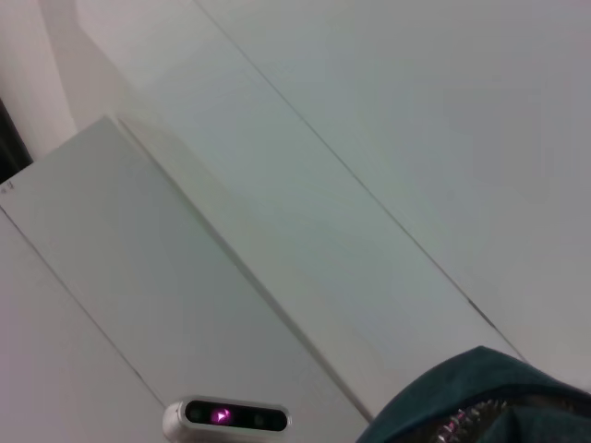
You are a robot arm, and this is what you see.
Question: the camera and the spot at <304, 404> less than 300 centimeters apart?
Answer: Yes

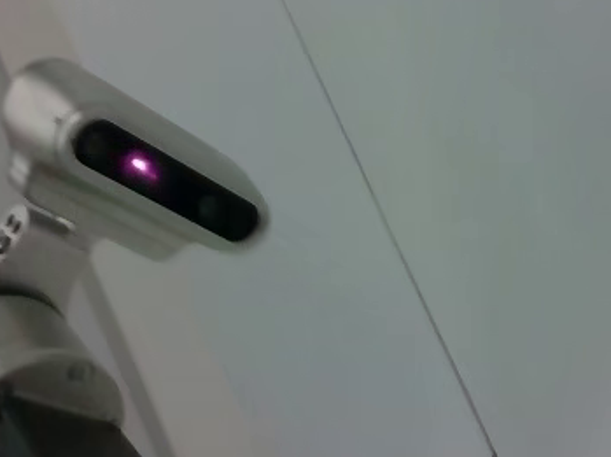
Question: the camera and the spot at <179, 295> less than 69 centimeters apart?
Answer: No

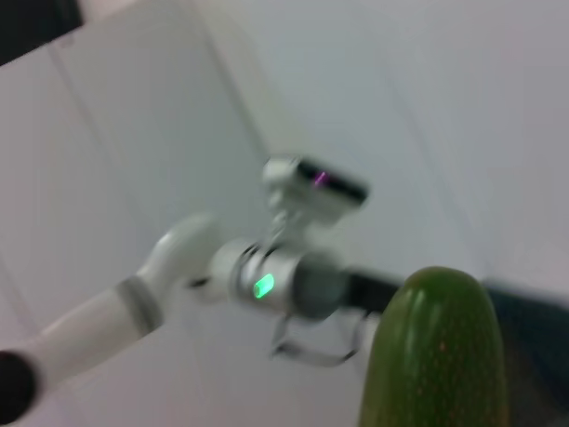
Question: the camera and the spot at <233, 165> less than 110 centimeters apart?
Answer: No

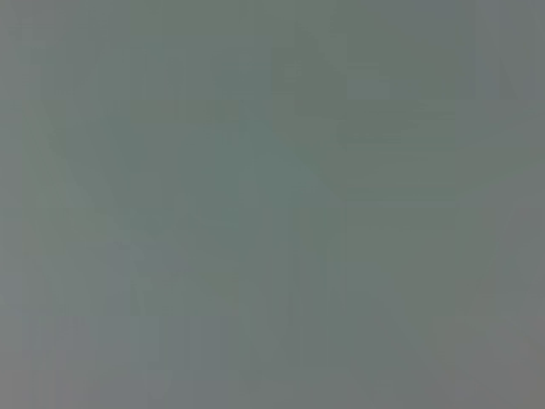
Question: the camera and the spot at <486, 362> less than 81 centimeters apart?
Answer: Yes

